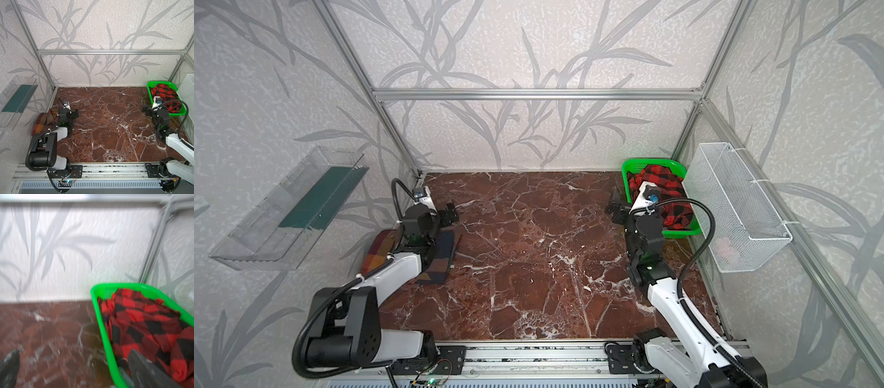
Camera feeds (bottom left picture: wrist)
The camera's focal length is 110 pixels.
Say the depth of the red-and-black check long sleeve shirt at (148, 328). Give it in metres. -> Approximately 0.352 metres.
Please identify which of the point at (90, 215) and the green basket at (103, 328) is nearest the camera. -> The green basket at (103, 328).
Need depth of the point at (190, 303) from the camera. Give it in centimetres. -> Approximately 41.0 centimetres.
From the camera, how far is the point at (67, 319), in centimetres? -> Approximately 41.8 centimetres.
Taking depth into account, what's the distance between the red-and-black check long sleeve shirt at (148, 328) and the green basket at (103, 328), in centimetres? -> Approximately 13.8 centimetres.
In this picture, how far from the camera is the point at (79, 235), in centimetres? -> Approximately 42.7 centimetres.
